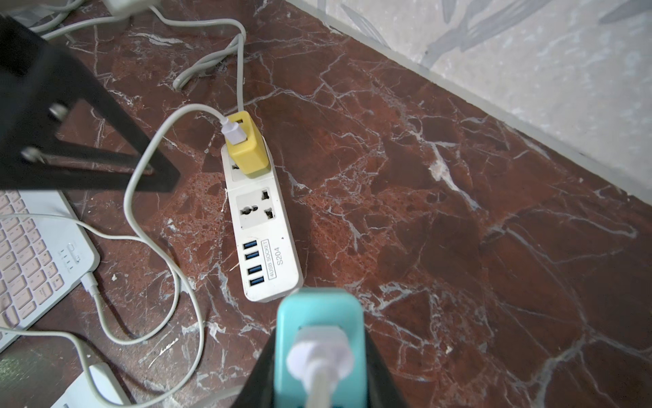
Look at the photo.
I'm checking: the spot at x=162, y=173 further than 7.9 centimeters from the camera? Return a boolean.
True
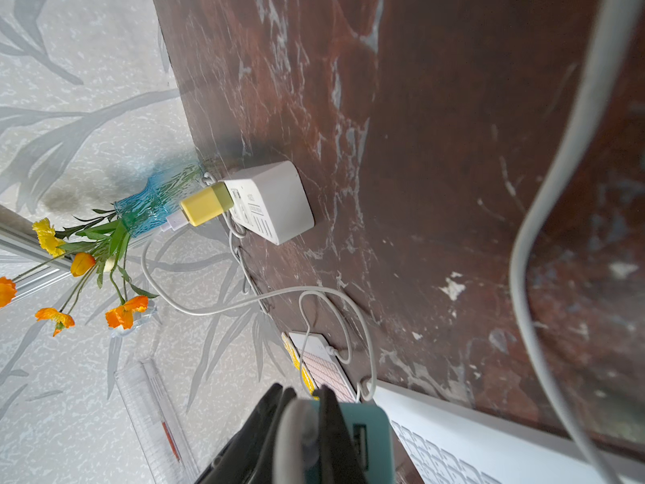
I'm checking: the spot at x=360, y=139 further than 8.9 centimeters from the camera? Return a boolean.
True
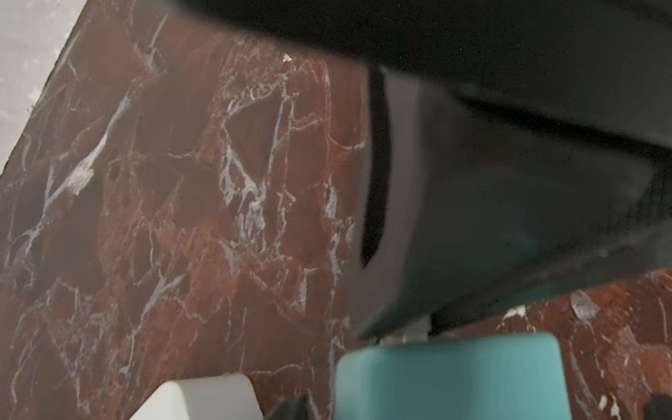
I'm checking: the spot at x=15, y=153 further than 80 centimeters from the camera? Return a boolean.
False
